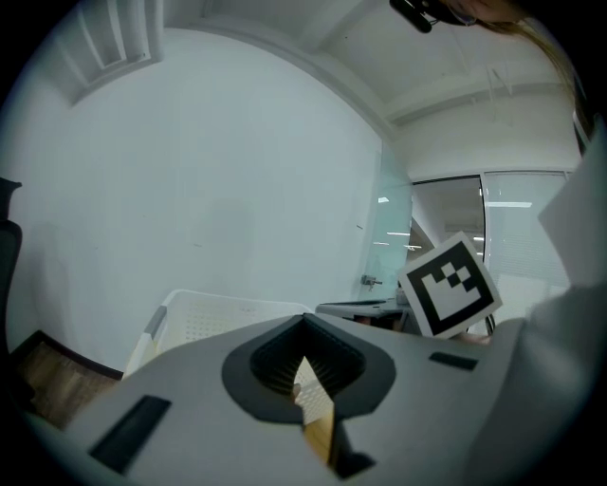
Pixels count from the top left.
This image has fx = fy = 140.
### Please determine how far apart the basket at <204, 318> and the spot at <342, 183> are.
I'd say 106.9 centimetres.

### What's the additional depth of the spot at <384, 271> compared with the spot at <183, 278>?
About 70.2 centimetres.

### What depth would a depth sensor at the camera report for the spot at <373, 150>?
It's 116.7 centimetres away.

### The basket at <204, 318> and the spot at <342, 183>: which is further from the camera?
The spot at <342, 183> is the farther one.

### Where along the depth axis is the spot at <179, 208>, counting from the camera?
The camera is 49.9 centimetres from the spot at <179, 208>.

